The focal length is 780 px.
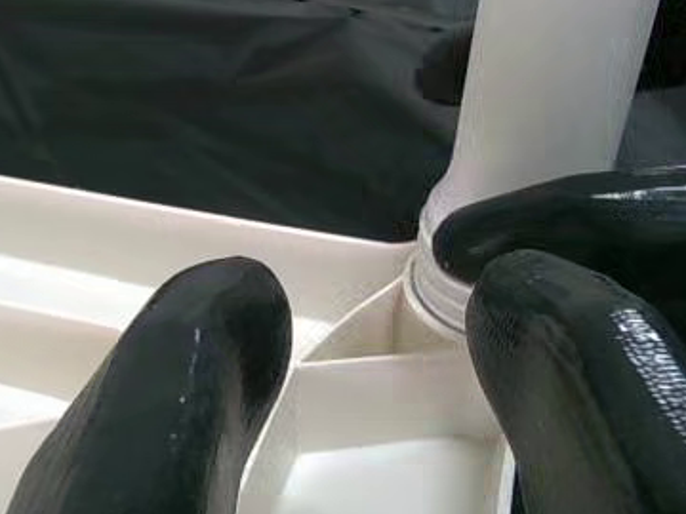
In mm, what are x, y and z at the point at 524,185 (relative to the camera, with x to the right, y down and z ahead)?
(41, -16, 179)

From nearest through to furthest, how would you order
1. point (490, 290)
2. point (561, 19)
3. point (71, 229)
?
point (490, 290), point (561, 19), point (71, 229)

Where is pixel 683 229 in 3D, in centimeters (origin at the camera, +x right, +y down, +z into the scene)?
(6.9, -0.6, 16.2)

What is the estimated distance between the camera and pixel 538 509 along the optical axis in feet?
0.277

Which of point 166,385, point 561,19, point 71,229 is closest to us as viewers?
point 166,385

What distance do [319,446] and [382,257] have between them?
0.056 metres

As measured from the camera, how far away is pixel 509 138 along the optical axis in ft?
0.582

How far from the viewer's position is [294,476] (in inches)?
7.18

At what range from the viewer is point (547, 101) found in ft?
0.561

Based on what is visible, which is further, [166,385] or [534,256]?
[534,256]

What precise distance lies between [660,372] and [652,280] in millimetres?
103

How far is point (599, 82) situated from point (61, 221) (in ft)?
0.505

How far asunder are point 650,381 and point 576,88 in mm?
116

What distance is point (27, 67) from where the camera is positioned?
349 mm

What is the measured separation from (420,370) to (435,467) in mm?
24

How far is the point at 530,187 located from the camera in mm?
174

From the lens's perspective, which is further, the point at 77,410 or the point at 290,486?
the point at 290,486

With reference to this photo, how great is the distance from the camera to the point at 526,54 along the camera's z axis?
16.6cm

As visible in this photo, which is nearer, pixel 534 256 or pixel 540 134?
pixel 534 256

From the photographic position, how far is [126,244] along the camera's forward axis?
0.224 m

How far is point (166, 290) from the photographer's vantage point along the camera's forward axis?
0.281 feet

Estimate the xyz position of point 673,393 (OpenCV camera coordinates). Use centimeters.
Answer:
(2.7, 1.1, 6.6)
